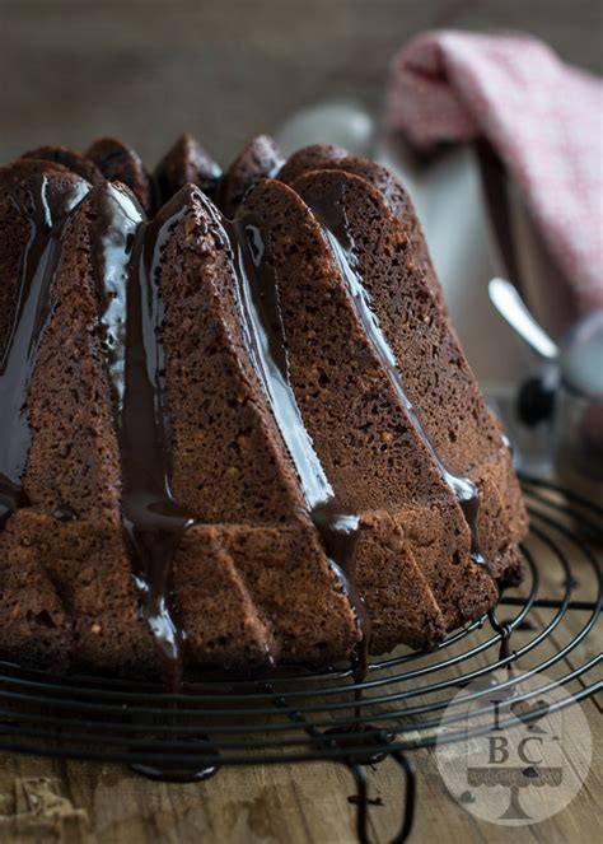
Question: How far from the camera would you say the metal spoon located at 520,318 is?
Answer: 751mm

